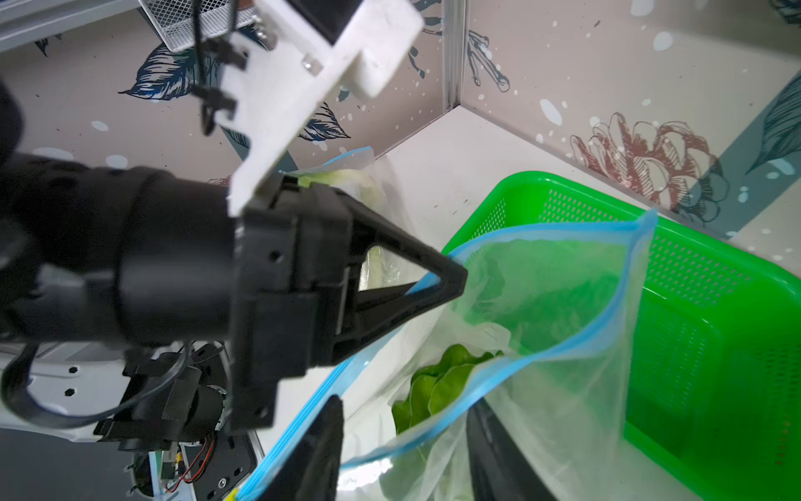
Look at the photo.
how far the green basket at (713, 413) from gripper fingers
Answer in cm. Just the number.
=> 45
